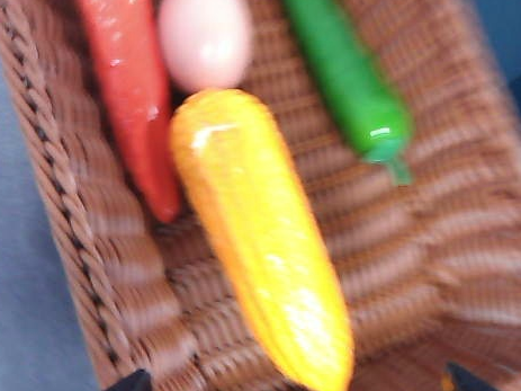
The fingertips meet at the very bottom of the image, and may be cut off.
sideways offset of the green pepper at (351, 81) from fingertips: 2.5 centimetres to the right
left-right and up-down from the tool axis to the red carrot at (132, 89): 7.4 centimetres to the left, then 6.1 centimetres up
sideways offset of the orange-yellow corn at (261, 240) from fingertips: 1.6 centimetres to the left
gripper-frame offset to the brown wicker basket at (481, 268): 8.8 centimetres to the right, then 2.2 centimetres down, then 12.7 centimetres forward
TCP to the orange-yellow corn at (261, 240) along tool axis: 9.4 centimetres
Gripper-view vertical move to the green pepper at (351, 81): up
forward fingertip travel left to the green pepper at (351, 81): 15.7 centimetres
